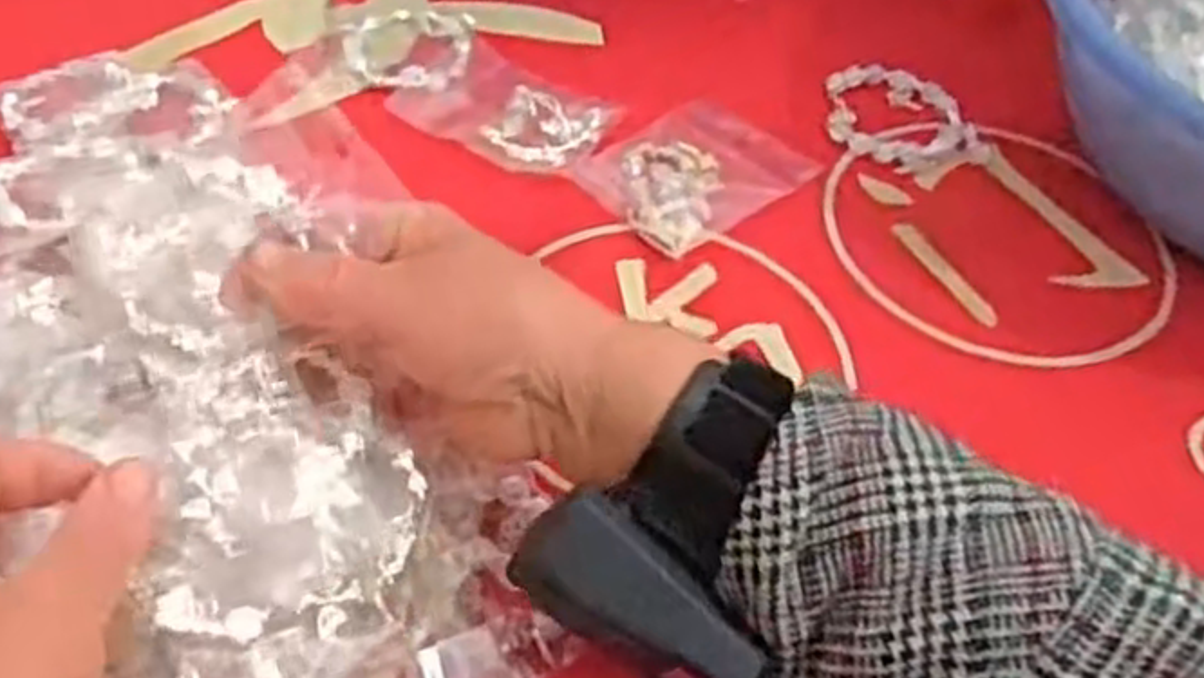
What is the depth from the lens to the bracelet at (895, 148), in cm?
55.2
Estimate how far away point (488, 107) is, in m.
0.54
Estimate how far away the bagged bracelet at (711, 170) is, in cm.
52.2
